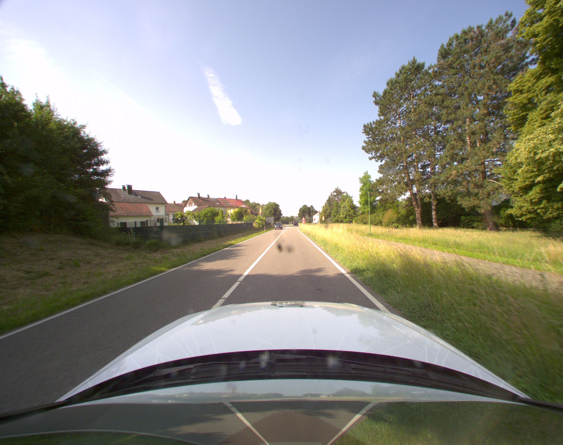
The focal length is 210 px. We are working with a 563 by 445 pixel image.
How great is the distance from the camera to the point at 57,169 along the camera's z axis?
31.0 feet

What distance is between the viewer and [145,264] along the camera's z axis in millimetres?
8891

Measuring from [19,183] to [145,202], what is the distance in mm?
51627

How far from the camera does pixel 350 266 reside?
6.98 metres

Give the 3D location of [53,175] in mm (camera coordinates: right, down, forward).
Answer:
(-11272, -2176, 10217)

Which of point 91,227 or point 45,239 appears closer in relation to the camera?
point 45,239

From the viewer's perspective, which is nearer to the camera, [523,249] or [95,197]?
[523,249]

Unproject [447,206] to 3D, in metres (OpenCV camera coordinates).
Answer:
(22.61, -1.98, 29.44)

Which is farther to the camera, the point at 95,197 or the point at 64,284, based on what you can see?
the point at 95,197

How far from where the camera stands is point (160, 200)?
2245 inches

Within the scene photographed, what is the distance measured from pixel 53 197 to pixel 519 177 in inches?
915

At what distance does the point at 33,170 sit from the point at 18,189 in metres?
1.00

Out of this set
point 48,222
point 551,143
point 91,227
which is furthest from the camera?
point 91,227

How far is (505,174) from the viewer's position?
13791 millimetres

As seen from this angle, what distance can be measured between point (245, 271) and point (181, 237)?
9716 millimetres

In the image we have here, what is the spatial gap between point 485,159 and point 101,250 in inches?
1147

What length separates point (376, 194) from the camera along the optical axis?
91.5 ft

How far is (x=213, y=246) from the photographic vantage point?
15225mm

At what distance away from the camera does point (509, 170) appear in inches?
566

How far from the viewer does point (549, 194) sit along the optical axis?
10614 mm

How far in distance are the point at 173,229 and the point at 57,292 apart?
27.3 feet

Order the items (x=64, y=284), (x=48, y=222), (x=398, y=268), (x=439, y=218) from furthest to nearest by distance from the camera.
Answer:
(x=439, y=218)
(x=48, y=222)
(x=64, y=284)
(x=398, y=268)

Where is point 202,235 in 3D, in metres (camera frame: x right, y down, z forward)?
(-6.99, 1.16, 17.70)
